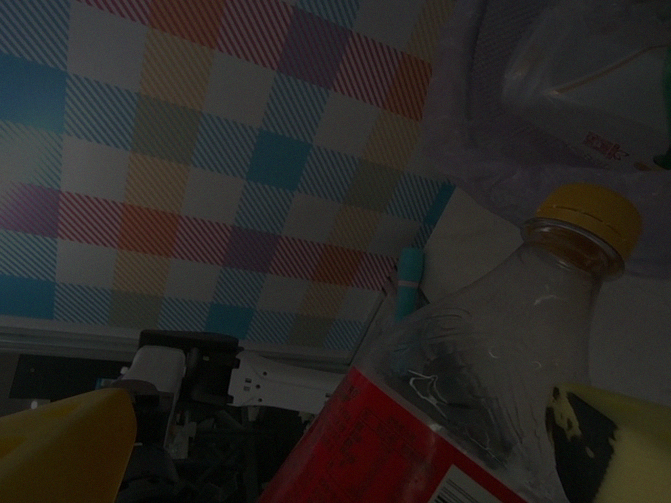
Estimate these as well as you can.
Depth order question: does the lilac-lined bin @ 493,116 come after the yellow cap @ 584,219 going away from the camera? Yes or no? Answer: Yes
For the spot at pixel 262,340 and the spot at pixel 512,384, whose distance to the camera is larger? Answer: The spot at pixel 262,340
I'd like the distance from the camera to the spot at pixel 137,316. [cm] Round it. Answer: Roughly 75 cm
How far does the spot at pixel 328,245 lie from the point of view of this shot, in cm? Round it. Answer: Roughly 77 cm
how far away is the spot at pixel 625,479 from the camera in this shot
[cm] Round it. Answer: Roughly 7 cm
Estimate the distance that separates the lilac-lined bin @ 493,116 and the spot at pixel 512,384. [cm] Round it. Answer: Roughly 20 cm
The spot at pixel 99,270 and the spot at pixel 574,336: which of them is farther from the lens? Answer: The spot at pixel 99,270
